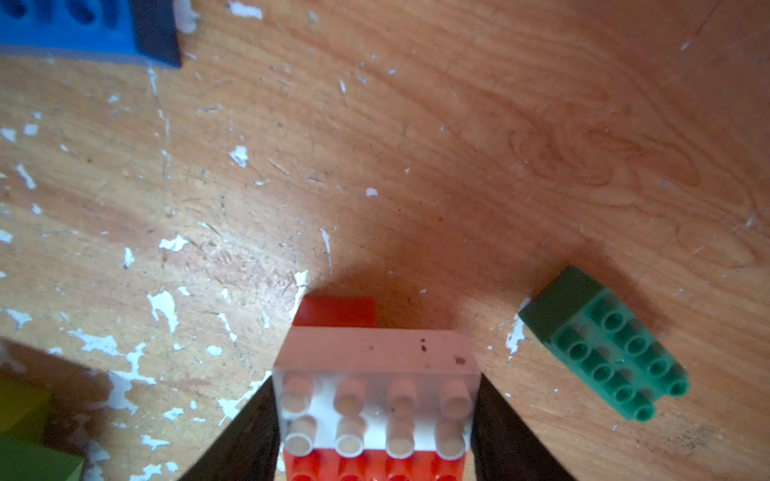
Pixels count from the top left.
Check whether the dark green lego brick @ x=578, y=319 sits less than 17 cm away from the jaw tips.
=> yes
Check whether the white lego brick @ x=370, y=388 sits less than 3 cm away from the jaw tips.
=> yes
